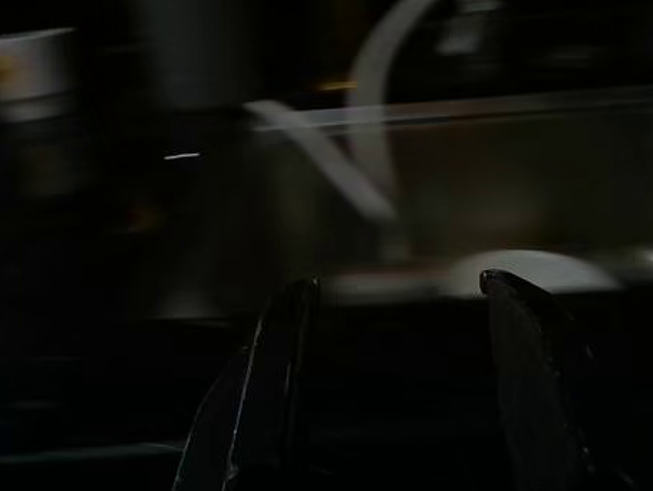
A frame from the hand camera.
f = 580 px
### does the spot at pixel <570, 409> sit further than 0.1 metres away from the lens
no

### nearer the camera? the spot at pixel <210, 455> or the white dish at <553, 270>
the spot at pixel <210, 455>

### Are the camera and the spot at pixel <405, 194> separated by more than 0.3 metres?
yes

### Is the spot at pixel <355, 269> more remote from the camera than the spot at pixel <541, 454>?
yes

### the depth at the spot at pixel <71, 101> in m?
~0.631 metres

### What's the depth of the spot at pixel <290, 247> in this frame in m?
~0.605 metres

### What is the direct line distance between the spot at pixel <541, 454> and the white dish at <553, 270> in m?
~0.544 metres

